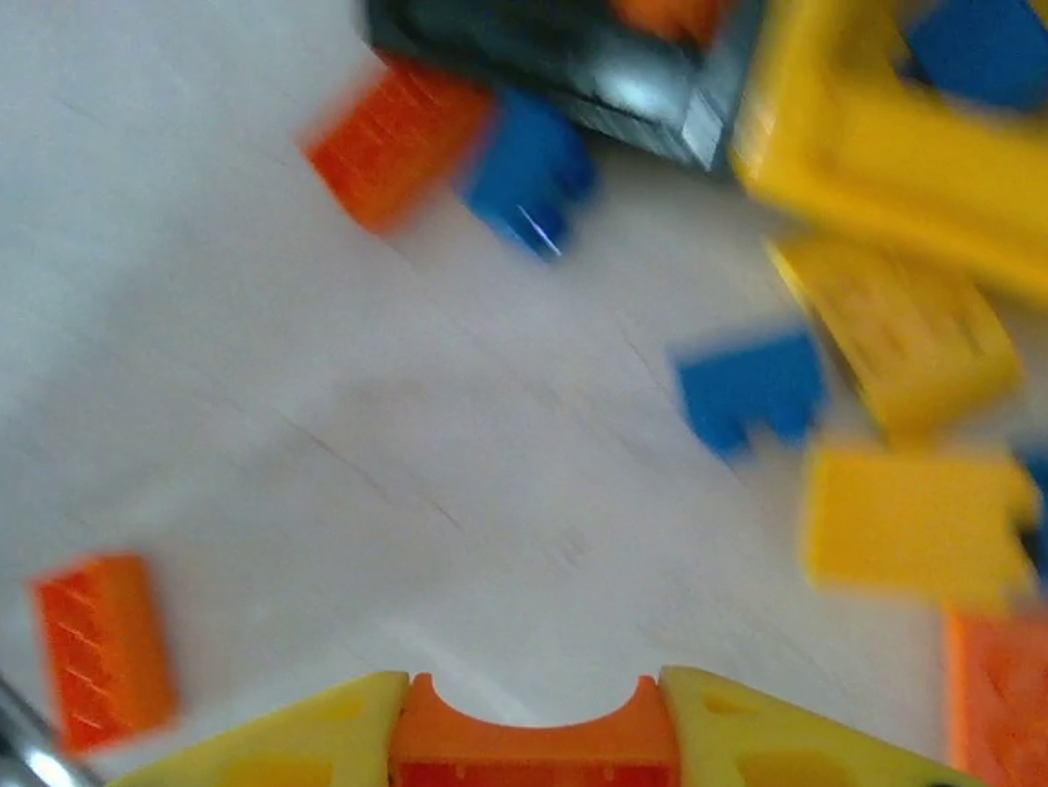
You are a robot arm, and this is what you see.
Query: If one arm comes in from the left edge of the photo and another from the right, which arm is farther from the yellow brick at <901, 521>, right or left?
Result: left
Query: If a divider were set up midway between the yellow brick at <901, 521> and the orange brick at <417, 119>, which compartment would the orange brick at <417, 119> end up in, from the camera's view: right or left?
Result: left
Query: When rendering a z-buffer whose values increase with distance from the camera, which has the smaller value, the orange lego at <97, 612> or the yellow brick at <901, 521>?
Result: the yellow brick
